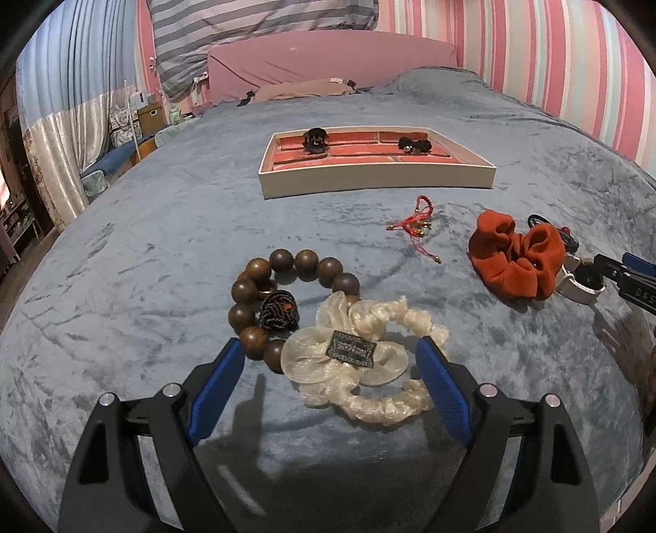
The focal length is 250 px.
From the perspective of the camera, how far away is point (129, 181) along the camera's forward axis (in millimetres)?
452

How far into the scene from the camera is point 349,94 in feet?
4.115

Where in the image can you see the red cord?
[418,222]

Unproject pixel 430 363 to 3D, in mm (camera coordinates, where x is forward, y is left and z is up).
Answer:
(93, -42, -39)

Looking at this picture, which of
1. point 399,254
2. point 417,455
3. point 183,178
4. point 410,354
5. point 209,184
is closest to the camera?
point 417,455

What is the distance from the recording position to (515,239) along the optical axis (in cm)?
17.4

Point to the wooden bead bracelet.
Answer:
(287,287)

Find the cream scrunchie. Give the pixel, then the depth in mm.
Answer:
[361, 369], 121 mm

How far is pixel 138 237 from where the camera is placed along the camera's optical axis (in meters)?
0.259

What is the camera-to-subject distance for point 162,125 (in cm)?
155.0

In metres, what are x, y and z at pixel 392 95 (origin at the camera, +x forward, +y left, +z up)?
(1.255, -0.396, 1.068)

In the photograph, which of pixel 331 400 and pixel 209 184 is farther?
pixel 209 184

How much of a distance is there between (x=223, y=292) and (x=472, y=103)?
3.630 feet

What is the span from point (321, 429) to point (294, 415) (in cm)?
1.7

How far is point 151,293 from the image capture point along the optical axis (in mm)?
188

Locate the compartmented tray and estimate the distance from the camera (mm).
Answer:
[377, 181], 290 mm

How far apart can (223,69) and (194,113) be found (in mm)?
442

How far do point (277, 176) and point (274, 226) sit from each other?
70 millimetres

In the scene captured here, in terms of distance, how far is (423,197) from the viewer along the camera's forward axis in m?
0.235

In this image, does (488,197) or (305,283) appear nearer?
(305,283)

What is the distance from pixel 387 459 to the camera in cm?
9.5
